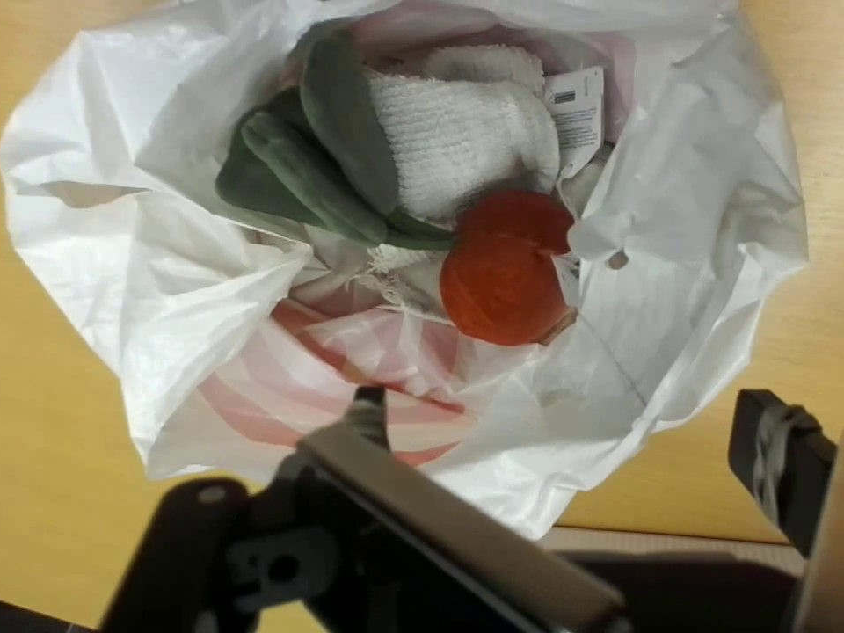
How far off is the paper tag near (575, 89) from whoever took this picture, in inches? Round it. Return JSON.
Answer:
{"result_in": 12}
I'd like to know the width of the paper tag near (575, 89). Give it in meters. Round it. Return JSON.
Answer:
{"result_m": 0.02}
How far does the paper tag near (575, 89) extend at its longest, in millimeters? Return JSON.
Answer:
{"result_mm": 47}
